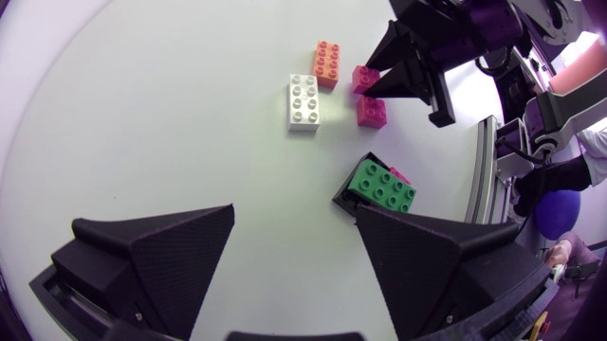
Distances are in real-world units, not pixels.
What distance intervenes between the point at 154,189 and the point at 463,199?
40.6 cm

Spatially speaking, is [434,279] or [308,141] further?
[308,141]

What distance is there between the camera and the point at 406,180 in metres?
0.213

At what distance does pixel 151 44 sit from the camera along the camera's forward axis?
25.3cm

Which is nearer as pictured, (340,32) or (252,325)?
(252,325)

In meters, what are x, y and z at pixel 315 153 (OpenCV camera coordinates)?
(0.024, 0.000, 0.232)

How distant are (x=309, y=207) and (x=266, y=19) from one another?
28.0 cm

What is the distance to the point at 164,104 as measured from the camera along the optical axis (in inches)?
8.95

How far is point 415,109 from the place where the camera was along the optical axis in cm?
27.0

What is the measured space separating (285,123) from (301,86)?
0.045 m

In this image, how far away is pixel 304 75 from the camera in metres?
0.238

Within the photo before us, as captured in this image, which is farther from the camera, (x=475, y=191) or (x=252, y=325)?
(x=475, y=191)

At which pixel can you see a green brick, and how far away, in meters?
(384, 186), 0.186 meters

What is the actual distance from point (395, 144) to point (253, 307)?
248 millimetres

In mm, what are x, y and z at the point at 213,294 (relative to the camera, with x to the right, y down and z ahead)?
(-81, 143, 175)

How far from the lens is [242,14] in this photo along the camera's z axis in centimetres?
28.6

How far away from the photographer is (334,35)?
291mm

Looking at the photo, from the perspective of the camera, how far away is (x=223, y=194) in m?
0.208
